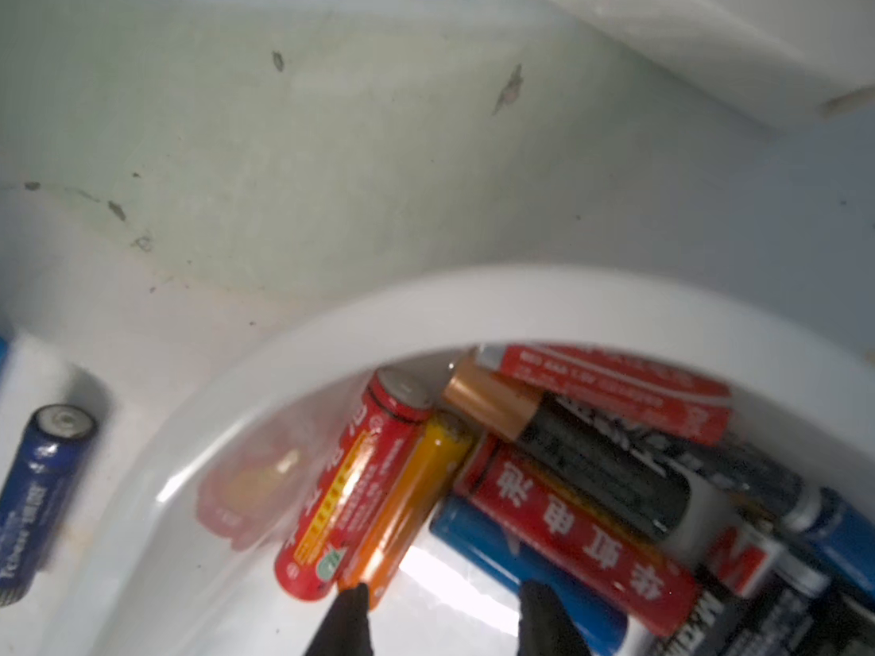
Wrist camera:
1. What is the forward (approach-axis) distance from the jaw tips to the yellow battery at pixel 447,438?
Still 19 millimeters.
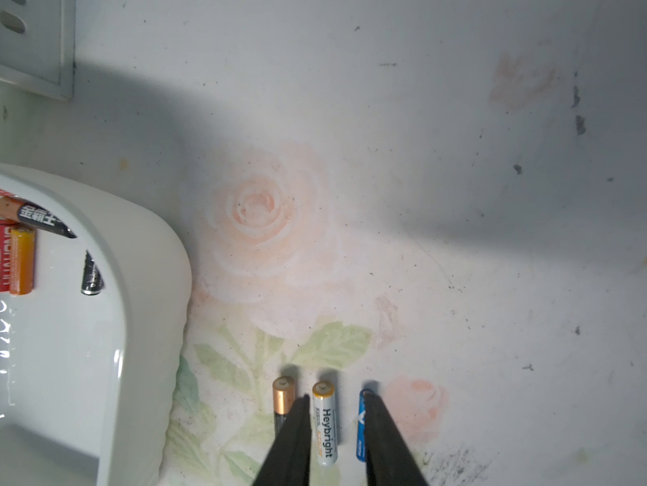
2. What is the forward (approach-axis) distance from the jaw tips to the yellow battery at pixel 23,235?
Still 99 millimeters.
